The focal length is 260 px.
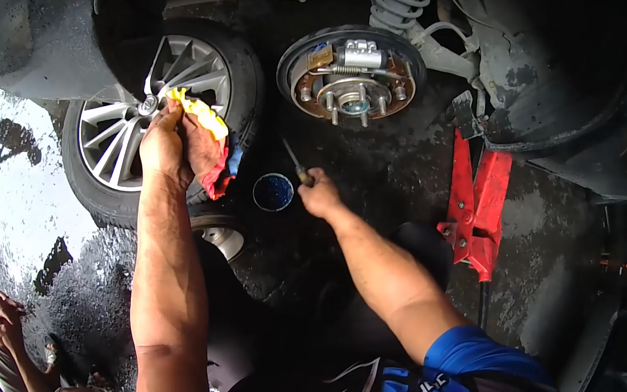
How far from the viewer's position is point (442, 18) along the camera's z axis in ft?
1.986

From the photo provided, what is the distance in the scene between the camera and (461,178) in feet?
2.567

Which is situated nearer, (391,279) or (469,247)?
(391,279)

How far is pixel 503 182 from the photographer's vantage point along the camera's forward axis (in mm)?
709

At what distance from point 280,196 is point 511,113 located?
0.690 m

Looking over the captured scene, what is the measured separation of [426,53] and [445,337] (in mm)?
627

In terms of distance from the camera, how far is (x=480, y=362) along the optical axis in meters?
0.167

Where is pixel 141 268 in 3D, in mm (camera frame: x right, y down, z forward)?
(-207, 84, 245)

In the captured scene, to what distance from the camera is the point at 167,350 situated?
0.216m

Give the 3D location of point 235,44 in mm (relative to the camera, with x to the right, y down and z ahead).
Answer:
(-194, -385, 539)

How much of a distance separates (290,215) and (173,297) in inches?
19.76

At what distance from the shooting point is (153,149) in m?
0.266

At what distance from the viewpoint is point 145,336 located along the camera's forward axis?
21.5 centimetres

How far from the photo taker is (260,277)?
70.4 cm

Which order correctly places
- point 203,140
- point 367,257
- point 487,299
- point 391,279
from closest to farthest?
point 203,140 → point 391,279 → point 367,257 → point 487,299

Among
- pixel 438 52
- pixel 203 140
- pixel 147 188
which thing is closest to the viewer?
pixel 147 188

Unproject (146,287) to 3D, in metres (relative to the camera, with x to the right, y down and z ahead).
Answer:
(-0.194, 0.103, 0.234)

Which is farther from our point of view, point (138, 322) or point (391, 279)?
point (391, 279)

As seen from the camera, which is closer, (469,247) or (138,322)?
(138,322)

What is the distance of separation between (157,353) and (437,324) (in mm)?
330

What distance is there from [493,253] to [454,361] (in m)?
0.693

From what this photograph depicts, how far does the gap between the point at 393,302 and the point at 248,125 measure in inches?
17.56

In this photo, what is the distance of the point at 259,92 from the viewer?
54.6 cm
